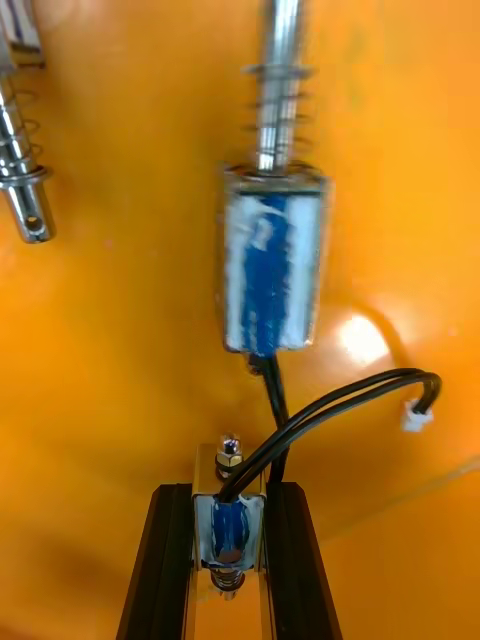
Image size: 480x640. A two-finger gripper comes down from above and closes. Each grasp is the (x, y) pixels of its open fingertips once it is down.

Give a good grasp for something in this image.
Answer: [[154, 198], [370, 194]]

